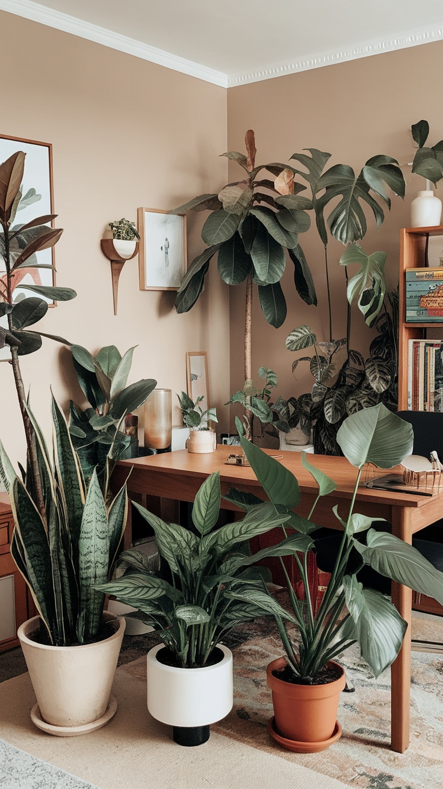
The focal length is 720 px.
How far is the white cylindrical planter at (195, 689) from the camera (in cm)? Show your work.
Edges: (220, 644), (180, 744)
True span ≈ 34.6 cm
Span in the image = √((220 − 180)² + (744 − 644)²) = 108 px
Depth = focal length × true span / span in the image = 720 × 34.6 / 108 = 230.7 cm
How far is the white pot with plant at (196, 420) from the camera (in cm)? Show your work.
Edges: (186, 393), (197, 453)
True span ≈ 29.8 cm
Span in the image = √((197 − 186)² + (453 − 393)²) = 61 px
Depth = focal length × true span / span in the image = 720 × 29.8 / 61 = 351.7 cm
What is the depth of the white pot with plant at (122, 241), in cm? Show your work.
Edges: (118, 220), (130, 258)
True span ≈ 21.4 cm
Span in the image = √((130 − 118)² + (258 − 220)²) = 40 px
Depth = focal length × true span / span in the image = 720 × 21.4 / 40 = 385.2 cm
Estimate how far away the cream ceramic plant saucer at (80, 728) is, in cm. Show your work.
Edges: (30, 718), (117, 709)
True span ≈ 29.6 cm
Span in the image = √((117 − 30)² + (718 − 709)²) = 87 px
Depth = focal length × true span / span in the image = 720 × 29.6 / 87 = 245.0 cm
